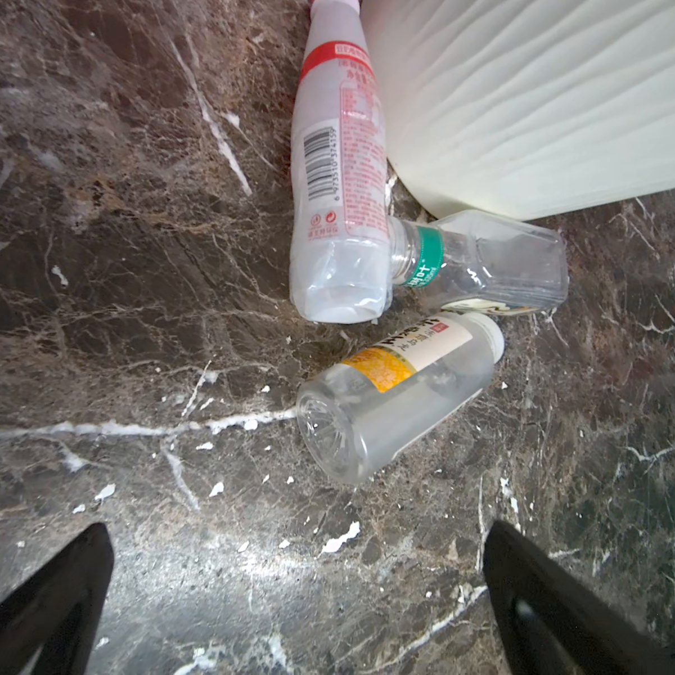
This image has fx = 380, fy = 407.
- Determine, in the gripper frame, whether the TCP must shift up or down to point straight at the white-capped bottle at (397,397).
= down
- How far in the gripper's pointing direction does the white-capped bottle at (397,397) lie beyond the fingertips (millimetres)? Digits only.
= 98
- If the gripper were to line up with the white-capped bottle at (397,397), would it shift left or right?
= right
